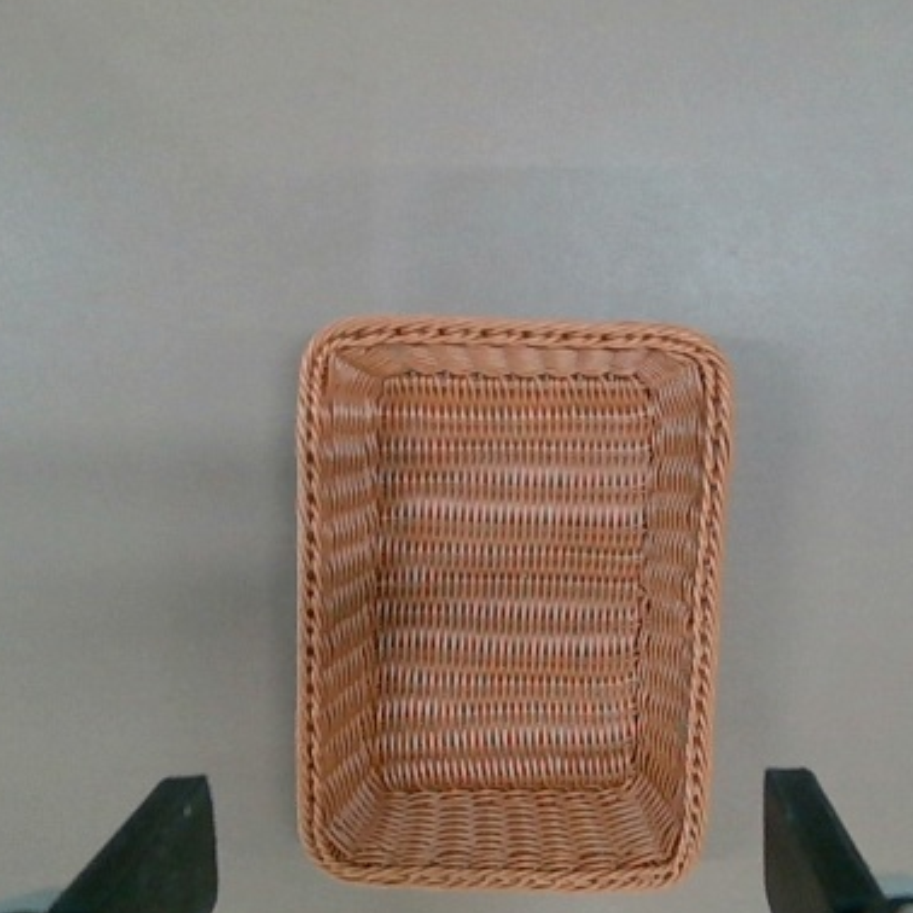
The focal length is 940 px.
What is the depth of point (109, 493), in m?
0.588
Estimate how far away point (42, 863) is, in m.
0.615
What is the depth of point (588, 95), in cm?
55.8
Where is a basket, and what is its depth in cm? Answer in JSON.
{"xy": [510, 481], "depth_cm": 58.5}
